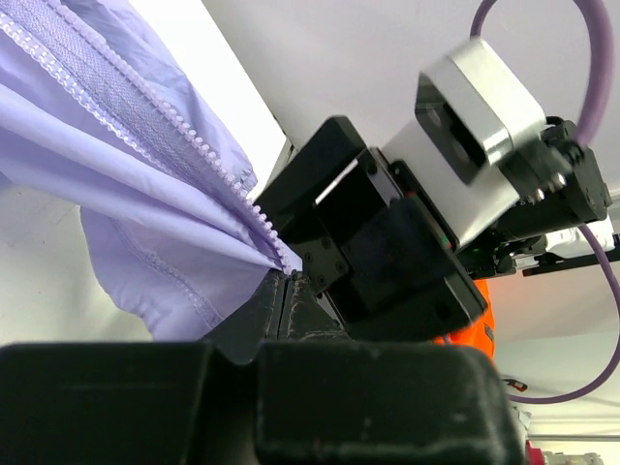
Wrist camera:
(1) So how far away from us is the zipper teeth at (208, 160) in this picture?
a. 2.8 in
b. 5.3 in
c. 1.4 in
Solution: b
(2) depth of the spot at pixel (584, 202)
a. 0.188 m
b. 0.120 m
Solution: a
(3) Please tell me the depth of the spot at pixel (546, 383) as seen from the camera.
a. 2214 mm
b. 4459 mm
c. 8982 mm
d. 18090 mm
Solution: a
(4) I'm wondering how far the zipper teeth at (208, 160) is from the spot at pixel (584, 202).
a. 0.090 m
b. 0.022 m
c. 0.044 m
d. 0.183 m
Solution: d
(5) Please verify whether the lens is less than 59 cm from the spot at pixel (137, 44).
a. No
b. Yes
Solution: b
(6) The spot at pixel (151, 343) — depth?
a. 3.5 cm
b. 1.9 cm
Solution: a
